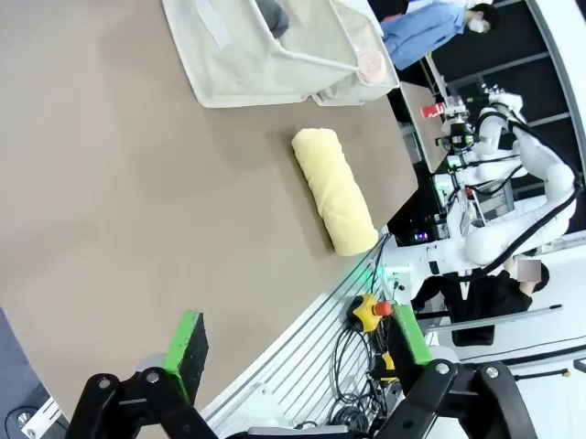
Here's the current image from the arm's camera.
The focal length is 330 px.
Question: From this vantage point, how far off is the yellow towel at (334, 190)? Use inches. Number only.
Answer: 20.6

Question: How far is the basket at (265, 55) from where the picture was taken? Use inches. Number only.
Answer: 13.6

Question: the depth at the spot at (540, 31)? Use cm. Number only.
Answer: 257.0

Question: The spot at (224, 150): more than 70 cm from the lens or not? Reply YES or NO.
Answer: NO.

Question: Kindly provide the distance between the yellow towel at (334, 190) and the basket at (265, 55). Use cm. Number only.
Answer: 24.7

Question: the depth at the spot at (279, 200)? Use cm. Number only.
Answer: 49.2

